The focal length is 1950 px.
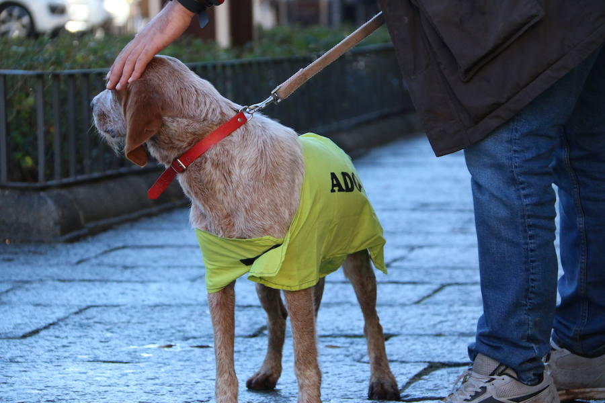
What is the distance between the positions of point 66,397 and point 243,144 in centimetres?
119

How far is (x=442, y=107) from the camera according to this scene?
5.64 meters

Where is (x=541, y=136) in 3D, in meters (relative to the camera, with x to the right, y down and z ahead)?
(0.69, -0.19, 5.58)

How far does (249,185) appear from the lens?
6078mm

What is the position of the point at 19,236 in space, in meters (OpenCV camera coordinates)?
(-1.78, 0.22, 12.23)

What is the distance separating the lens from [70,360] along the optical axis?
25.1 ft

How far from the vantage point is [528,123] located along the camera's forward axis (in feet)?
18.1

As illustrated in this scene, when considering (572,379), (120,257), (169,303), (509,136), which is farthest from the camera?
(120,257)

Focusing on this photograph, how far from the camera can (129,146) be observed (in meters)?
5.91

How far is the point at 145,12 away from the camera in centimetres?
6890

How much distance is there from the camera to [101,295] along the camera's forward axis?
9846 millimetres

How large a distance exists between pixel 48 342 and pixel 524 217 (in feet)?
10.4

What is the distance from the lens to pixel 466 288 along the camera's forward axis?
10001 mm

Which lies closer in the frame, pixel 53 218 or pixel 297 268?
pixel 297 268

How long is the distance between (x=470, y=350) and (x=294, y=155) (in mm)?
858

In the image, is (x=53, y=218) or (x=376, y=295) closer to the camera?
(x=376, y=295)

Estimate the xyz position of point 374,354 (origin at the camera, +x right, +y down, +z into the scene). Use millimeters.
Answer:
(260, 550, 6993)

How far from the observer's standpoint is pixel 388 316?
8.99 m

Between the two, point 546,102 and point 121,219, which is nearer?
point 546,102

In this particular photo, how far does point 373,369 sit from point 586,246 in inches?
37.8

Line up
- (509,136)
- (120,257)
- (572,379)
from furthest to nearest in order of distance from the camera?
(120,257), (572,379), (509,136)

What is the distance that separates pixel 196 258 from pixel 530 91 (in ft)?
21.1

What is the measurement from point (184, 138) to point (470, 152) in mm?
962
